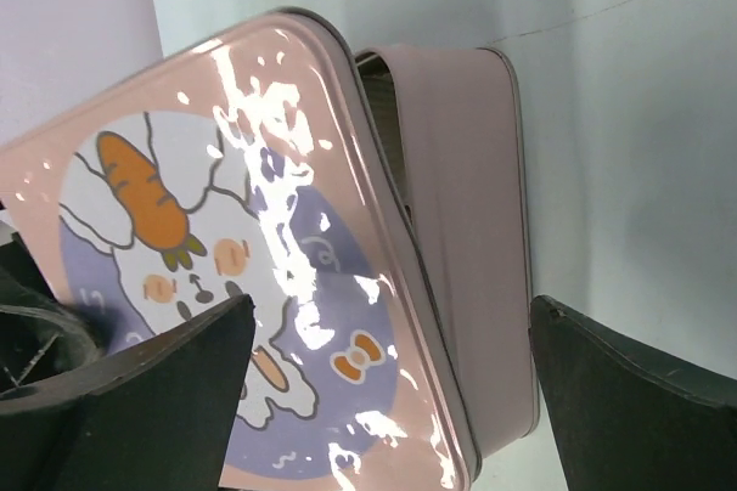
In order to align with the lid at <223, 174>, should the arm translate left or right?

left

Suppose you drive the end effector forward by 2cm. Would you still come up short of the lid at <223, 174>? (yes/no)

Yes

